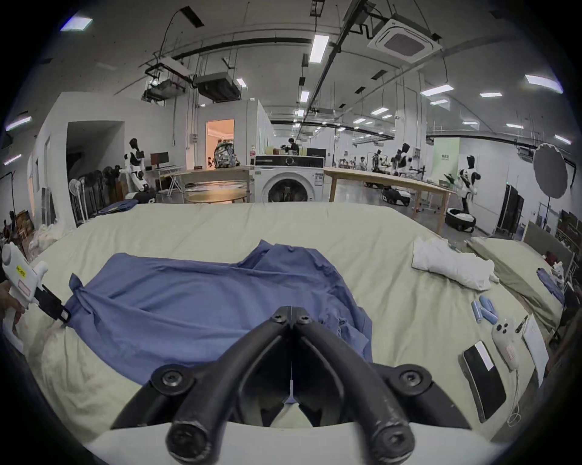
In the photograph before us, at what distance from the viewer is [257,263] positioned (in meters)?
0.373

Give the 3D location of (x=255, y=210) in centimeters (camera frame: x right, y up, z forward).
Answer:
(-16.3, 10.2, 78.9)

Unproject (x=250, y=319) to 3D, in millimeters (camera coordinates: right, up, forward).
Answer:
(-69, -150, 269)

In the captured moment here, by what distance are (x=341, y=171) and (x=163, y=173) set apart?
5.576 metres

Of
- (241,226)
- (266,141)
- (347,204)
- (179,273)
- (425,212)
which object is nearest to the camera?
(179,273)

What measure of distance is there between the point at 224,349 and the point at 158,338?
0.407ft

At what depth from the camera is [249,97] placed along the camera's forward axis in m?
6.776

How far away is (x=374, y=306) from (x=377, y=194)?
5.396 meters

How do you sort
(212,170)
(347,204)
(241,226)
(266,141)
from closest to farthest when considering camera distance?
(241,226)
(347,204)
(212,170)
(266,141)

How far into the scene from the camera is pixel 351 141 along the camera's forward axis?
22.519ft

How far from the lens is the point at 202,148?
5495mm

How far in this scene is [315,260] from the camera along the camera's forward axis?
0.397m

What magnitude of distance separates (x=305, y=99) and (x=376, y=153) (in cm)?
368.4

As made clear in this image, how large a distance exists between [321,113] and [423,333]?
9.054 m

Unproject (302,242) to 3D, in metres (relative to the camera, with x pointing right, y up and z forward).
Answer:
(0.037, -0.029, 0.522)

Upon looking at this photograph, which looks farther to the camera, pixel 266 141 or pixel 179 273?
pixel 266 141

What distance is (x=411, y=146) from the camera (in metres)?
4.817

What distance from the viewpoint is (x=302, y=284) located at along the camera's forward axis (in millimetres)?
350

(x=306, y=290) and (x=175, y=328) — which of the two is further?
(x=306, y=290)

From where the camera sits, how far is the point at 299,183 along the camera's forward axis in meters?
1.444

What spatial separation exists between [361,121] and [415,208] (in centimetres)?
661.4

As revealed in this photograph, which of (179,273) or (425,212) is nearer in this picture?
(179,273)

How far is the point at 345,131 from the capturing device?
266.06 inches
